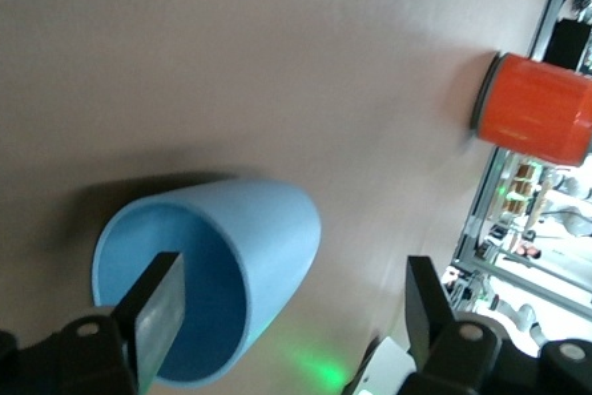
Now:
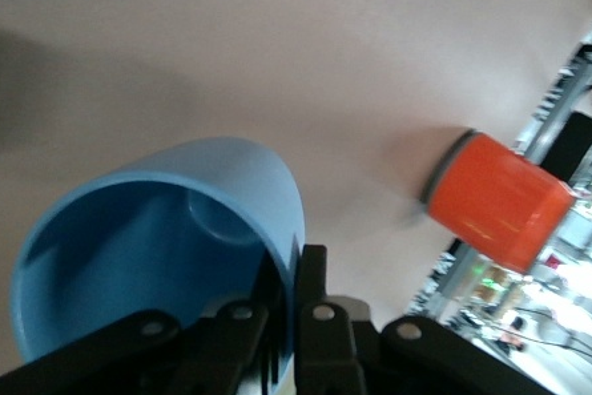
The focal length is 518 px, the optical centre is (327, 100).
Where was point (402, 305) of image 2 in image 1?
[458, 230]
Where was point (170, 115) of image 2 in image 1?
[344, 81]
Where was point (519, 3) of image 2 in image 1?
out of view
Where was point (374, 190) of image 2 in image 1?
[445, 123]
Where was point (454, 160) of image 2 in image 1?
[493, 83]
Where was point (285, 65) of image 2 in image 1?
[402, 21]
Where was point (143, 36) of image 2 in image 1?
[333, 16]
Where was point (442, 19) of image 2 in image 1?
out of view
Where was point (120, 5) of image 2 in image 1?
out of view
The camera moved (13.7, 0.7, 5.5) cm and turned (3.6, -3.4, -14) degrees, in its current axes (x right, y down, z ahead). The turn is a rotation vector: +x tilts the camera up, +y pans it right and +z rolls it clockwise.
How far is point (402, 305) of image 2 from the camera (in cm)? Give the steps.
Same point in image 1: (458, 230)
Lens distortion: small
Corrected for the turn = (458, 230) rotated by (-3.6, 3.4, 14) degrees = (453, 300)
Shift in x = 453 - 402 = 51 px
Pixels from centre = 453 - 327 = 126 px
Depth = (focal length * move right - pixels from centre * move ahead) / shift = (518 * 13.7 - 126 * 5.5) / 51 = (7096.6 - 693) / 51 = 6403.6 / 51 = 125.6 cm
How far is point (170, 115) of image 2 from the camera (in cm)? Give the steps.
Same point in image 1: (344, 81)
Lens distortion: small
Corrected for the turn = (344, 81) rotated by (-3.6, 3.4, 14) degrees = (375, 122)
Shift in x = 375 - 170 = 205 px
Pixels from centre = 375 - 327 = 48 px
Depth = (focal length * move right - pixels from centre * move ahead) / shift = (518 * 13.7 - 48 * 5.5) / 205 = (7096.6 - 264) / 205 = 6832.6 / 205 = 33.3 cm
